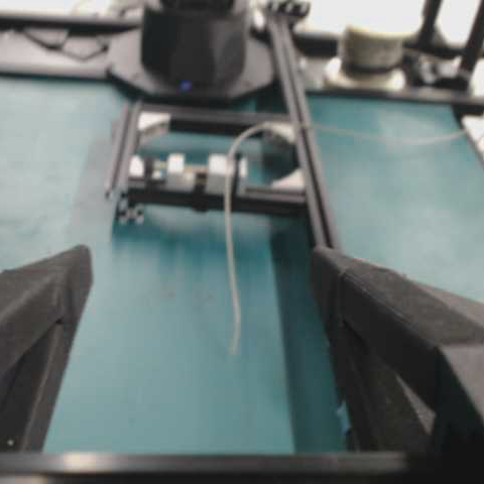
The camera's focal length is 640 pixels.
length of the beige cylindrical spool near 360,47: 0.075 metres
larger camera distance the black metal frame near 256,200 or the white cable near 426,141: the white cable
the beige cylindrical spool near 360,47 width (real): 0.048 metres
